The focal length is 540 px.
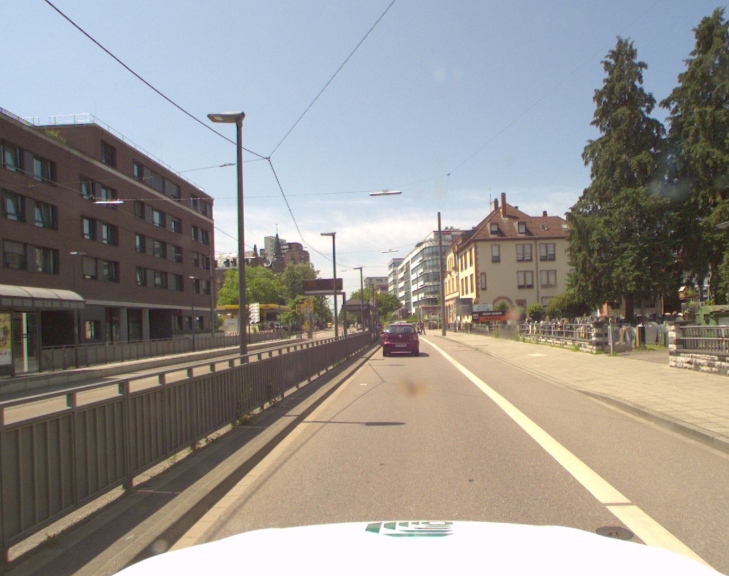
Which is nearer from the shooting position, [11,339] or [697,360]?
[697,360]

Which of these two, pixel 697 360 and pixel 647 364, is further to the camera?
pixel 647 364

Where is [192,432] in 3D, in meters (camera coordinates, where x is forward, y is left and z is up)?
(6.10, 1.91, -1.60)

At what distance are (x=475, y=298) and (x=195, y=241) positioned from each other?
33.6 meters

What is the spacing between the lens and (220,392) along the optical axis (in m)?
7.10

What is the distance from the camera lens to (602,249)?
26103 mm

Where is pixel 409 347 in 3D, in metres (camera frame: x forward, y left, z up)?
(22.66, -1.96, -2.52)

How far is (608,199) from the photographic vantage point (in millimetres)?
27670

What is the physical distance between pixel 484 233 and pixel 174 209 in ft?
118

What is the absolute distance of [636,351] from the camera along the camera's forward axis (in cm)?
1786

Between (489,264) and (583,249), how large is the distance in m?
38.6

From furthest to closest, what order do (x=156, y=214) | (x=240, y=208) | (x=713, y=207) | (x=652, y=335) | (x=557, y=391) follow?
1. (x=156, y=214)
2. (x=713, y=207)
3. (x=652, y=335)
4. (x=557, y=391)
5. (x=240, y=208)

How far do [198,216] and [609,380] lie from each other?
187 ft

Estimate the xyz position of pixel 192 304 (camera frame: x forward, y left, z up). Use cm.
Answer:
(5969, 1837, -184)

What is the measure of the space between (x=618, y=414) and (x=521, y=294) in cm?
6043

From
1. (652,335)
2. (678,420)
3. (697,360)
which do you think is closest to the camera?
(678,420)

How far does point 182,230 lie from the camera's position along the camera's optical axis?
58043 mm

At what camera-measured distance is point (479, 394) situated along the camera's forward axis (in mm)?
10638

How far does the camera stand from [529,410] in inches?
331

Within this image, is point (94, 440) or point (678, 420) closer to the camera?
point (94, 440)

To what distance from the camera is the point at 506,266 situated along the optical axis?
66428mm

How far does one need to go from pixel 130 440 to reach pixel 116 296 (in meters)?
43.6

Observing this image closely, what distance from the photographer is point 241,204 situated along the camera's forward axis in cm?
867
